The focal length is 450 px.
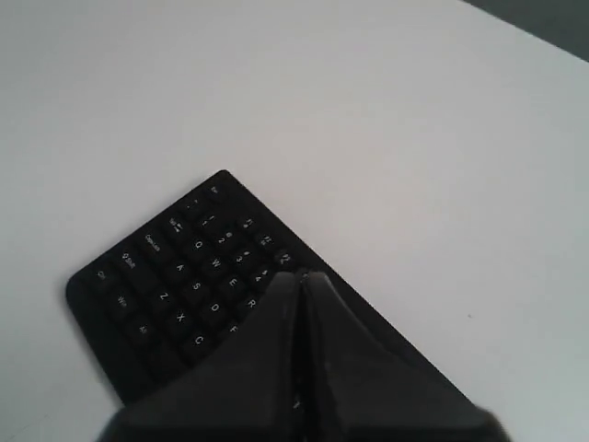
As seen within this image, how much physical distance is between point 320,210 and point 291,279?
0.24 m

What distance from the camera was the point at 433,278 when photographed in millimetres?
322

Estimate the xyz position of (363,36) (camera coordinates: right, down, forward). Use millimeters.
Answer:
(72, -174, 476)

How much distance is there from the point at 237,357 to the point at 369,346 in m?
0.02

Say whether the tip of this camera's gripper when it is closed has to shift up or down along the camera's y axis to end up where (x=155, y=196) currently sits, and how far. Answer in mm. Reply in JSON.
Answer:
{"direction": "up", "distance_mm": 39}

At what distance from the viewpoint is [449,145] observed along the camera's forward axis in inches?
15.45

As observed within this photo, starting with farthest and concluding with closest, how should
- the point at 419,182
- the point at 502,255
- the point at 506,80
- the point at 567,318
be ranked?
the point at 506,80, the point at 419,182, the point at 502,255, the point at 567,318

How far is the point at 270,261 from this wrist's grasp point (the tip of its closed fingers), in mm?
185

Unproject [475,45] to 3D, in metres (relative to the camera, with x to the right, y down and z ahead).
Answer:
(0.186, -0.161, 0.469)

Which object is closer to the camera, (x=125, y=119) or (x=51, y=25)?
(x=125, y=119)

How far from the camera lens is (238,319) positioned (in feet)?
0.93

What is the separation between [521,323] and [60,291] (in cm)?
31.2

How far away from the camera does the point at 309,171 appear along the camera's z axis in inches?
14.71

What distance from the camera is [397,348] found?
273 millimetres

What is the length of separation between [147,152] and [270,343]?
332 millimetres

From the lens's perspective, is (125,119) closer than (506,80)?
Yes

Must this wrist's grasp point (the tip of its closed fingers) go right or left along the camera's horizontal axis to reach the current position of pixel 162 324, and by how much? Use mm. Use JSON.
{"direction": "left", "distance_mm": 83}

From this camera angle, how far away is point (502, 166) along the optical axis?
1.249 ft

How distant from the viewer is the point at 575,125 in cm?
40.8

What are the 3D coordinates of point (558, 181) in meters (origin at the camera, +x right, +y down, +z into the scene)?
(0.215, -0.017, 0.372)

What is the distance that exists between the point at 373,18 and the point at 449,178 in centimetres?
22.0

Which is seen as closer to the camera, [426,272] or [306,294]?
[306,294]

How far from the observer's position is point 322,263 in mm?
305

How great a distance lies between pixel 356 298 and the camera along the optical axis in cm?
29.1

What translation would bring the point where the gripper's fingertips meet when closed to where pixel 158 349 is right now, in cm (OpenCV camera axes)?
(-8.3, 5.4, 15.4)

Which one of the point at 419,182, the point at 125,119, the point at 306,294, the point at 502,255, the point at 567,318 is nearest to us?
the point at 306,294

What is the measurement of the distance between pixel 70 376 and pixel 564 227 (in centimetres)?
36.0
